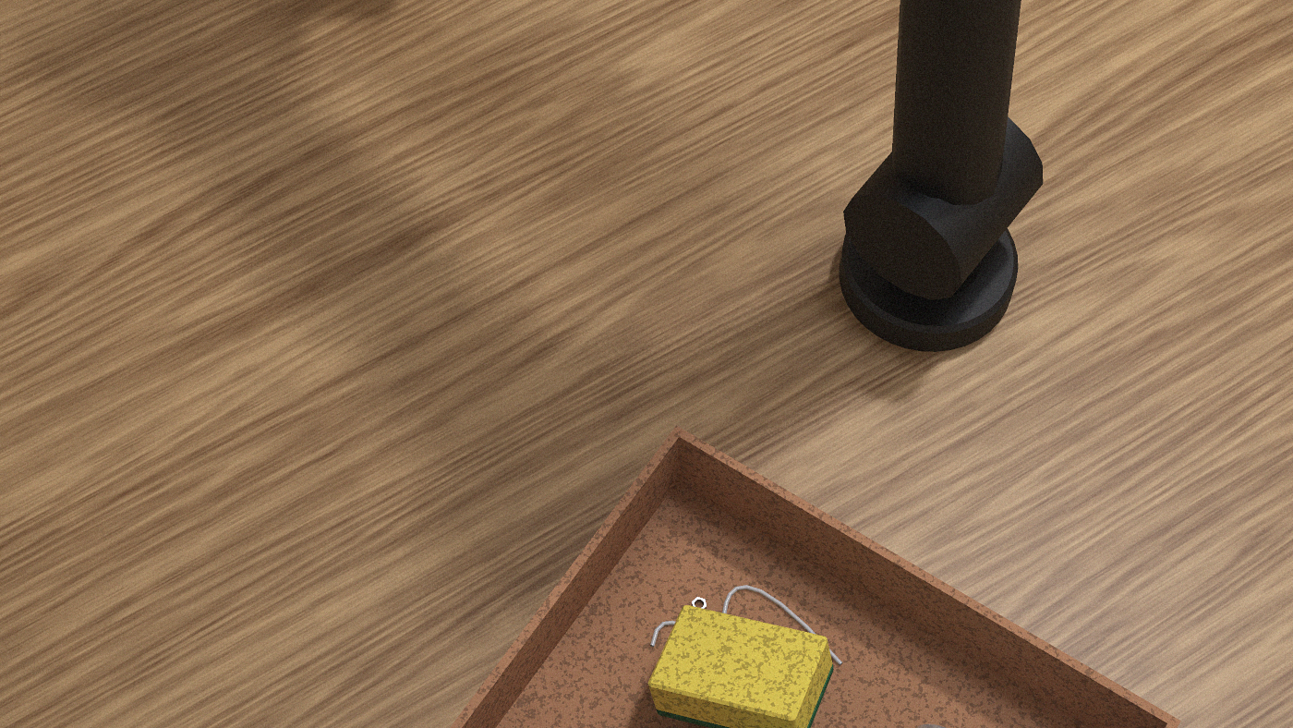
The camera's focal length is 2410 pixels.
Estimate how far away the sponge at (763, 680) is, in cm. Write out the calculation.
True size ~ 11.3 cm
Opposite edges: (659, 657), (823, 694)
Size in pixels = sqrt((823 - 659)**2 + (694 - 657)**2) = 168 px
Depth = focal length * true size / size in pixels = 2410 * 11.3 / 168 = 162.1 cm
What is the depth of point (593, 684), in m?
1.681
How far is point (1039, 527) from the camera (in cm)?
175.2
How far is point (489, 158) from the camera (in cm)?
190.7
